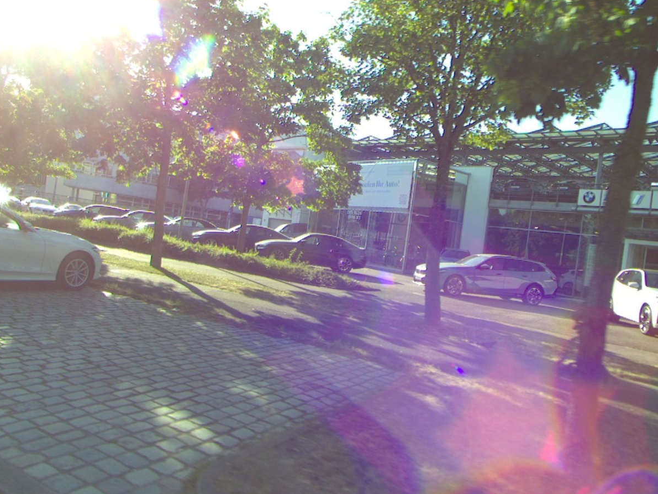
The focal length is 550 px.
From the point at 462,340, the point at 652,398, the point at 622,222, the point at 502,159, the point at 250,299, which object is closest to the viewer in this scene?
the point at 622,222

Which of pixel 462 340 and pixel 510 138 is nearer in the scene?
pixel 462 340

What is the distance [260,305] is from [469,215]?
23.1m

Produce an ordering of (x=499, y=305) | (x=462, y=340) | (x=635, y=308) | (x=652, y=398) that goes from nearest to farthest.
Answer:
(x=652, y=398), (x=462, y=340), (x=635, y=308), (x=499, y=305)

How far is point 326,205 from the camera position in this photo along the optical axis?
17506 millimetres

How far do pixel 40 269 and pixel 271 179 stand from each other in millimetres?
8498

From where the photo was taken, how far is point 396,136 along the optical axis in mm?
12431

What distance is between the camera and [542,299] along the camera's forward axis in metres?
19.0

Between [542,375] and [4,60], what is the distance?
17817 mm

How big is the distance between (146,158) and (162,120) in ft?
3.85

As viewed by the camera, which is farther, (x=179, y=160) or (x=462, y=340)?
(x=179, y=160)

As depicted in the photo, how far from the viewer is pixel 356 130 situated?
37.1 feet

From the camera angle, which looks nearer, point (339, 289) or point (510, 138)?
point (510, 138)

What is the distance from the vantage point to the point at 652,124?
4205 mm

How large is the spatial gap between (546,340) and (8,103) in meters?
17.6

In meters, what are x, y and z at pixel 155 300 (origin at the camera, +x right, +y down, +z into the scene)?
(-3.00, 0.88, 9.35)

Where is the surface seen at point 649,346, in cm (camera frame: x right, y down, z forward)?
(702, 209, 1217)

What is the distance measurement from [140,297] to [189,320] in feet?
5.40

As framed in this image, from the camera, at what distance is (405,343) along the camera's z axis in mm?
8515

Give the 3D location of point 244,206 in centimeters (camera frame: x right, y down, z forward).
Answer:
(-281, -129, 1796)

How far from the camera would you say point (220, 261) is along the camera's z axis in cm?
1762

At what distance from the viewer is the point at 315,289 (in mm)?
14594

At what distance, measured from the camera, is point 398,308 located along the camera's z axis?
1277 centimetres
